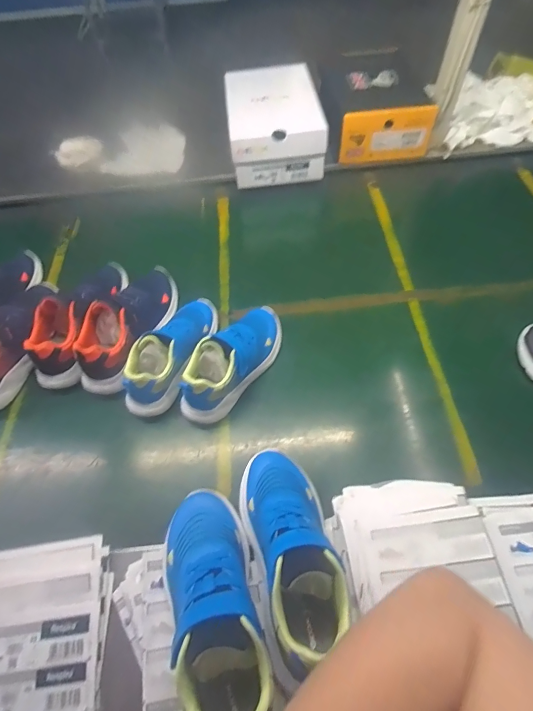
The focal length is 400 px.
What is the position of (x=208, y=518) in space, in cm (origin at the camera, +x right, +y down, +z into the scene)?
(-6.7, 19.1, 46.2)

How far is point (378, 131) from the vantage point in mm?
856

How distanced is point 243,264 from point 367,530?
71.7 cm

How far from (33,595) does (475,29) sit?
114.0 centimetres

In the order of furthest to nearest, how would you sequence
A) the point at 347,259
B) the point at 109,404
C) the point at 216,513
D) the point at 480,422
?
1. the point at 347,259
2. the point at 480,422
3. the point at 109,404
4. the point at 216,513

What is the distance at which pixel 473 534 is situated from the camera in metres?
0.44

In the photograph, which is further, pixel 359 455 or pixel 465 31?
pixel 359 455

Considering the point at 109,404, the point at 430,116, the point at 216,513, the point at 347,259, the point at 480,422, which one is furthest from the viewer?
the point at 347,259

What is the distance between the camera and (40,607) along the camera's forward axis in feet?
1.48

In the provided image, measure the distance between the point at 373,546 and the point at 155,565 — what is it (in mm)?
256

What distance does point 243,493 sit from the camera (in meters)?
0.50

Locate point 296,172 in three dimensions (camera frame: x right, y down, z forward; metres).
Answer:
(0.067, -0.401, 0.865)

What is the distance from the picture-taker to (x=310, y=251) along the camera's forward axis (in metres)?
1.03

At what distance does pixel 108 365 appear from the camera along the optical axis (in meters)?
0.61

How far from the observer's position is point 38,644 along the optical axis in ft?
1.43

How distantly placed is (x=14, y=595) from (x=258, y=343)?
1.459 feet

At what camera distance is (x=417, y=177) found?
3.050ft

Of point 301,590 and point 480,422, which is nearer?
point 301,590

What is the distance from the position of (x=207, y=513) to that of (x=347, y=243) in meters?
0.79

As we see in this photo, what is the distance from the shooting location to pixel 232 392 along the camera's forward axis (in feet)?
1.96

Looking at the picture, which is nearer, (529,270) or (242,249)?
(529,270)

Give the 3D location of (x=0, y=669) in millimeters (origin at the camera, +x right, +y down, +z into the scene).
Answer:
(-286, 337, 425)

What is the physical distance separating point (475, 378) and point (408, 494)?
1.309 feet
